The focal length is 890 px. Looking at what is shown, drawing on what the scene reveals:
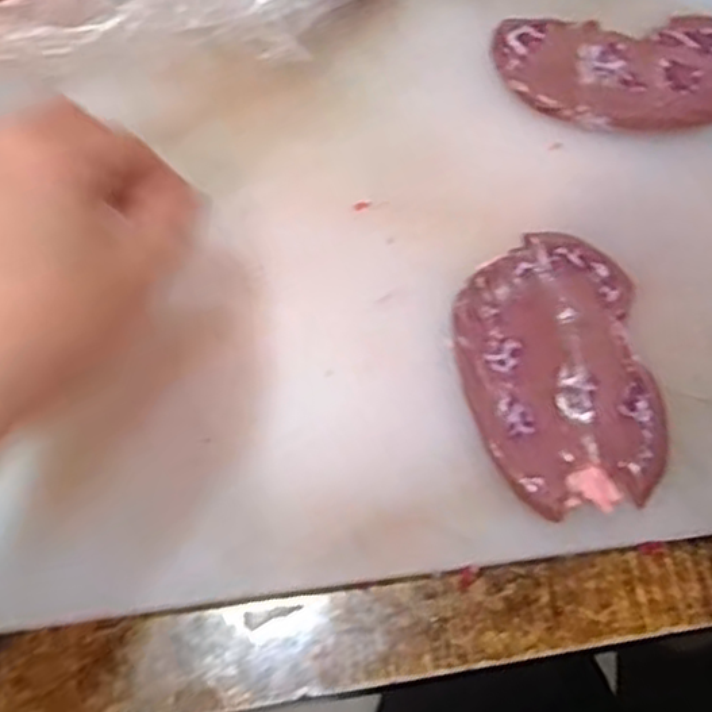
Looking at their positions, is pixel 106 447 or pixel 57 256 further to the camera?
pixel 106 447

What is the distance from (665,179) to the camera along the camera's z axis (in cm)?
37.9

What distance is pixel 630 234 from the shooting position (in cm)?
37.1

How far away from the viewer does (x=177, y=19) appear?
0.37 m

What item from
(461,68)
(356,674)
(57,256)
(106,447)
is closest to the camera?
(57,256)

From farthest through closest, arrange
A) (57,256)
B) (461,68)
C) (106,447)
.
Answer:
(461,68) > (106,447) > (57,256)

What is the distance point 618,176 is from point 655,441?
0.12 meters

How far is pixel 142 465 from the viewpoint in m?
0.36

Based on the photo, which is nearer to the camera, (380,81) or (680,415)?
(680,415)

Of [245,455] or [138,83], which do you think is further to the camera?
[138,83]

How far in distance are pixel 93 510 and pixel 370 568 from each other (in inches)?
4.25

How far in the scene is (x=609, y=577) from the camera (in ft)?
1.10

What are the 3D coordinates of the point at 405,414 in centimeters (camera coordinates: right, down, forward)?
(2.1, 2.2, 35.3)

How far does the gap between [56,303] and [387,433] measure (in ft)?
0.45

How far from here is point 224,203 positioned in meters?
0.40

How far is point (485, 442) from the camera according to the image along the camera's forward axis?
341mm

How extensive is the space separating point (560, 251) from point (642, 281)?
0.04 meters

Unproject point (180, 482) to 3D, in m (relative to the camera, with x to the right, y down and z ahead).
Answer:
(-0.065, 0.047, 0.362)

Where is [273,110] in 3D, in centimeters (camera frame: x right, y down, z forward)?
(-3.7, -11.6, 41.6)

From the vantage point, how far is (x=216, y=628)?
0.34m

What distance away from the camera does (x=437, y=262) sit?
37.6 centimetres

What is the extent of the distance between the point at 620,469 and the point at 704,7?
241 millimetres

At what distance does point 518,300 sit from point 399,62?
14.0 centimetres
